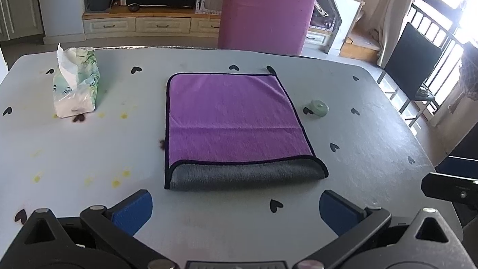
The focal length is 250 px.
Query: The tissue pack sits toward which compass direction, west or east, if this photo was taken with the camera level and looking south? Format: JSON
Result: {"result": "east"}
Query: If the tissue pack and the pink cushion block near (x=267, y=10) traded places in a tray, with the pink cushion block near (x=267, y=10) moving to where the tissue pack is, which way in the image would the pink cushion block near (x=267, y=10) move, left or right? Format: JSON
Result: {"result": "left"}
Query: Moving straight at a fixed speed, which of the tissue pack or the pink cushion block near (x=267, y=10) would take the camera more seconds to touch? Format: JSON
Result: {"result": "the pink cushion block"}
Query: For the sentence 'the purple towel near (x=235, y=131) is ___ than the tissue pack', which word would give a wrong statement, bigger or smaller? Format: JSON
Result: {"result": "smaller"}
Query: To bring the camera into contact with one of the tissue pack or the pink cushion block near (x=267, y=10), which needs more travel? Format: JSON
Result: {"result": "the pink cushion block"}
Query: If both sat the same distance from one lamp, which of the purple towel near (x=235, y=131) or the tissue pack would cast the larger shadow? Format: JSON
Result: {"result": "the purple towel"}
